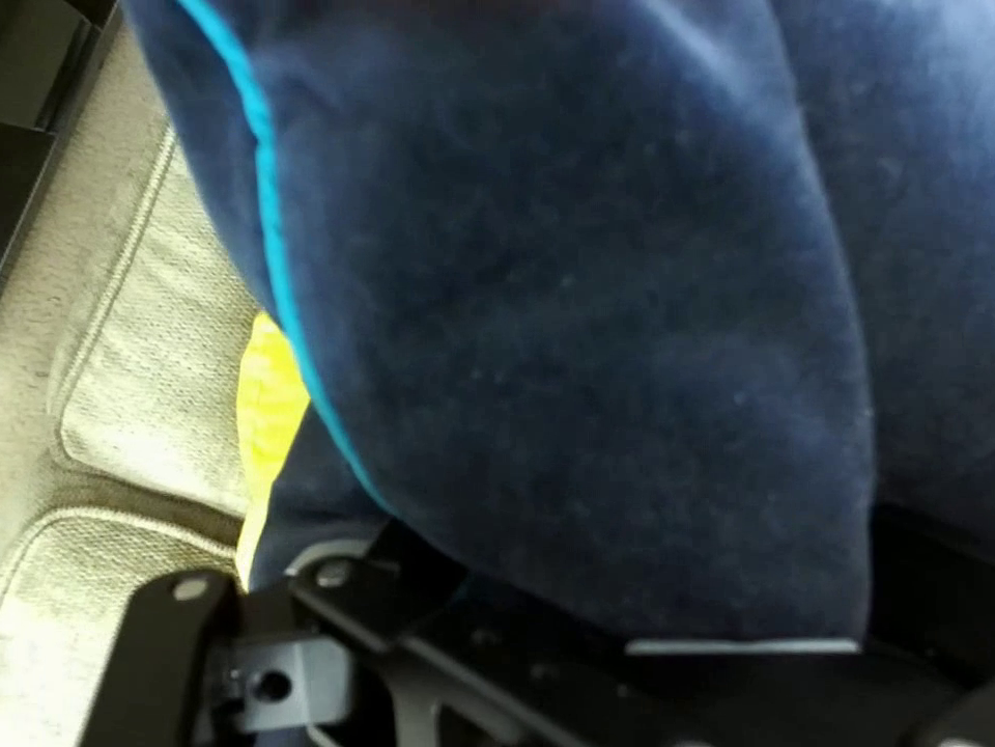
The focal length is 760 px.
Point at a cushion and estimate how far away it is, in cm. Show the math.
Location: (143, 377)
Endpoints: (145, 487), (164, 138)
Apparent size = sqrt((164 - 145)**2 + (487 - 138)**2) = 350 px
Actual size ~ 20.7 cm
Distance from the camera = focal length * actual size / apparent size = 760 * 20.7 / 350 = 44.9 cm
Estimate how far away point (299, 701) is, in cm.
9.4
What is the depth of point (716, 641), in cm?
9.2
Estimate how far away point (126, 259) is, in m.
0.45
